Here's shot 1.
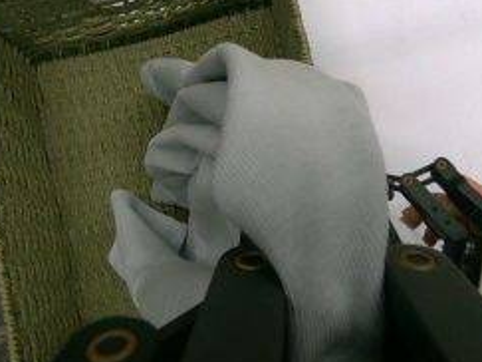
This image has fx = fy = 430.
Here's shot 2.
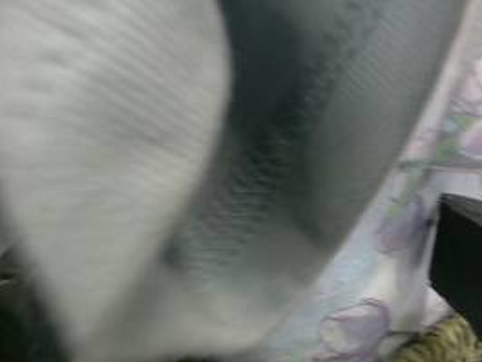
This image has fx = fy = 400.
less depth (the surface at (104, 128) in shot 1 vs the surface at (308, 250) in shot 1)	The surface at (308, 250) in shot 1.
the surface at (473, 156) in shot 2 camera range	94 mm.
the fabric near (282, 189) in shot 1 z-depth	75 mm.
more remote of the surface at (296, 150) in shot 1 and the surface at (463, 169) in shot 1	The surface at (463, 169) in shot 1.
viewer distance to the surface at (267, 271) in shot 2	85 mm.
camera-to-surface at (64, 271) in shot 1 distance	404 mm.
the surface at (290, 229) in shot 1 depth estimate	74 mm.
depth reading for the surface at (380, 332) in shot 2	95 mm.
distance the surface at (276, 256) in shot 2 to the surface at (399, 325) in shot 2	39 mm.
